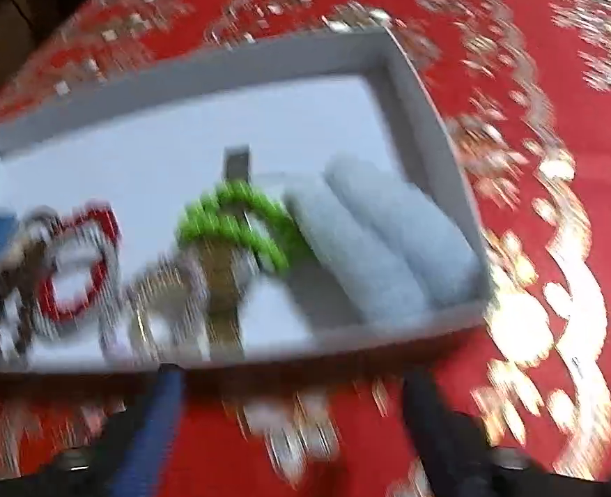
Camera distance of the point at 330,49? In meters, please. approximately 0.284 meters
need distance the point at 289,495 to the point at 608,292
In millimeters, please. approximately 173 millimeters
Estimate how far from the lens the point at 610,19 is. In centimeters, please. approximately 32.4 centimeters
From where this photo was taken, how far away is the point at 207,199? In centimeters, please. approximately 21.9 centimeters
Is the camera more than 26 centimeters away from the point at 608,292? no
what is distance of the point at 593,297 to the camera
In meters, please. approximately 0.172 meters
